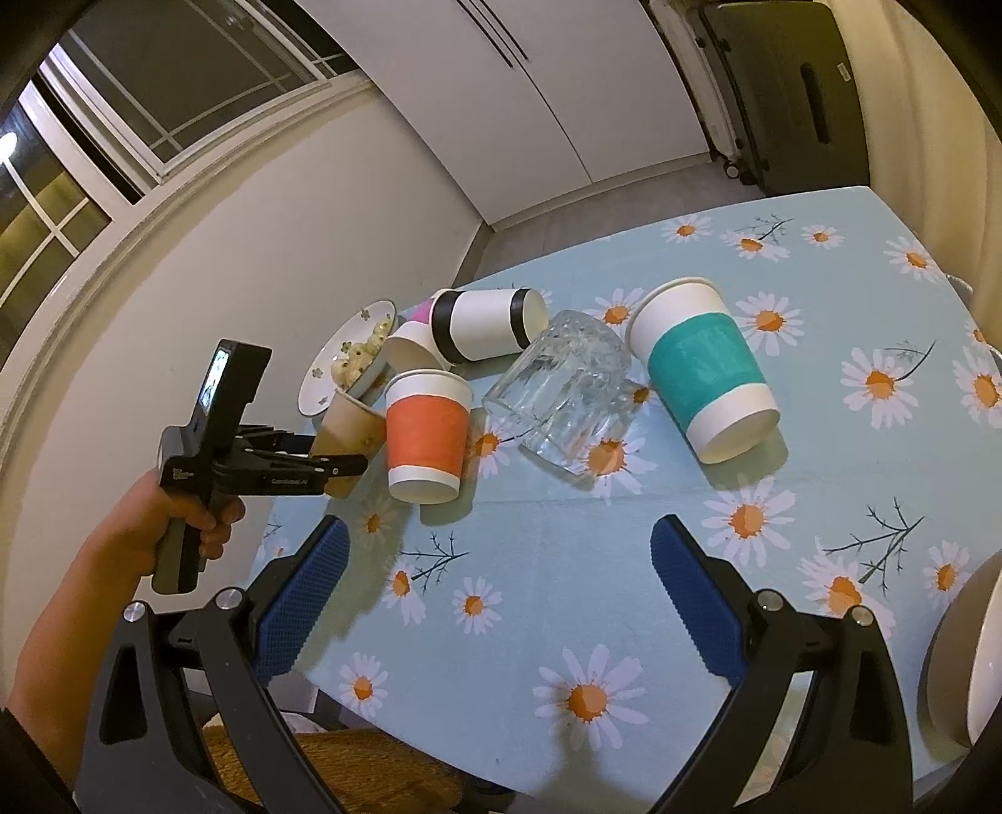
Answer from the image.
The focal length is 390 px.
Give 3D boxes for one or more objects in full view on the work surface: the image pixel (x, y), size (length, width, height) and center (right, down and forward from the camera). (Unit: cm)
teal paper cup: [694, 354]; [8.9, 6.2, 7.0]; [11.7, -1.6, 20.1] cm
clear glass mug: [571, 387]; [9.4, 4.7, 6.5]; [4.6, -0.5, 25.2] cm

